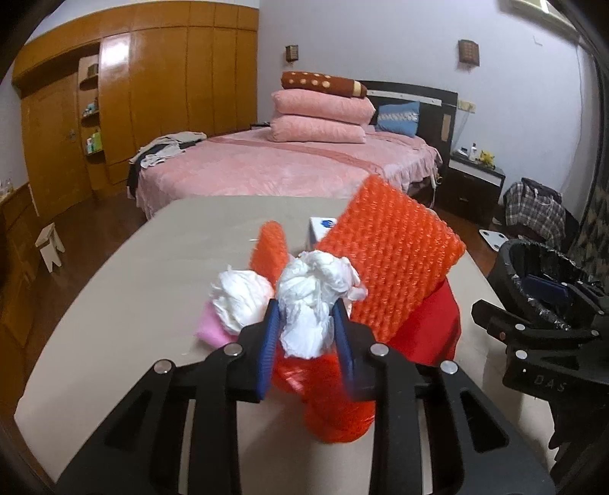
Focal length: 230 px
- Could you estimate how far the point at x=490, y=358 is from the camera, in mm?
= 163
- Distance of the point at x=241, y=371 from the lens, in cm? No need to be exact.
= 7
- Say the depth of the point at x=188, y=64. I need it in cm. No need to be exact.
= 202
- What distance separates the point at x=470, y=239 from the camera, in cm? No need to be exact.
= 133
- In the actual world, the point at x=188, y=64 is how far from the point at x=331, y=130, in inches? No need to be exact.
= 97
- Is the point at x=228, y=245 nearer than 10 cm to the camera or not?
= No.
